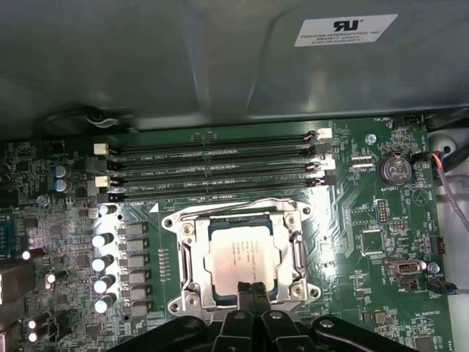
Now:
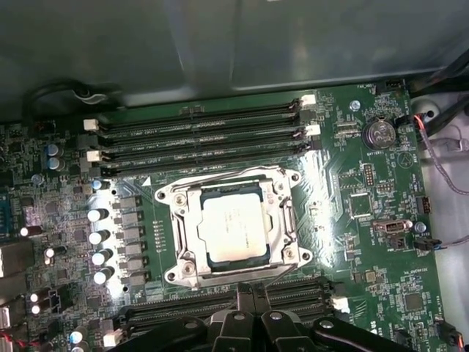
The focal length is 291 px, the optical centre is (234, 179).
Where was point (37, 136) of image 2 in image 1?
[45, 156]
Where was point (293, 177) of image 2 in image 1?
[304, 210]
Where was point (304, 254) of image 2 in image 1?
[312, 291]
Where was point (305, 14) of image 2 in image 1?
[331, 58]
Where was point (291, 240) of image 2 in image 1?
[299, 275]
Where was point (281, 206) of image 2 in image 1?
[290, 240]
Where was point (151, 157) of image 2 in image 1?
[160, 183]
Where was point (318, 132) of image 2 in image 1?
[333, 167]
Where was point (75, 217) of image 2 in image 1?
[79, 241]
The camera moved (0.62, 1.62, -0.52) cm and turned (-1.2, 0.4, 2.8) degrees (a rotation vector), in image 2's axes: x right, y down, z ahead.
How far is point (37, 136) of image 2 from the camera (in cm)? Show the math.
Same point in image 1: (45, 156)
Lens distortion: small
With the camera's turn undone = (45, 156) rotated by (1.2, -0.4, -2.8) degrees = (41, 159)
Shift in y = 159 - 136 = 23 px
Pixels from centre = 159 - 179 = -20 px
Depth = (focal length * move down - pixels from centre * move ahead) / shift = (291 * 1.62 - (-20) * (-0.52)) / 23 = (471.42 - 10.4) / 23 = 461.02 / 23 = 20.0 cm
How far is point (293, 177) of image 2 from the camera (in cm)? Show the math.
Same point in image 1: (304, 210)
Lens distortion: small
With the camera's turn undone = (304, 210) rotated by (1.2, -0.4, -2.8) degrees = (303, 200)
Shift in y = 200 - 177 = 23 px
Pixels from centre = 200 - 179 = 21 px
Depth = (focal length * move down - pixels from centre * move ahead) / shift = (291 * 1.62 - 21 * (-0.52)) / 23 = (471.42 - (-10.92)) / 23 = 482.34 / 23 = 21.0 cm
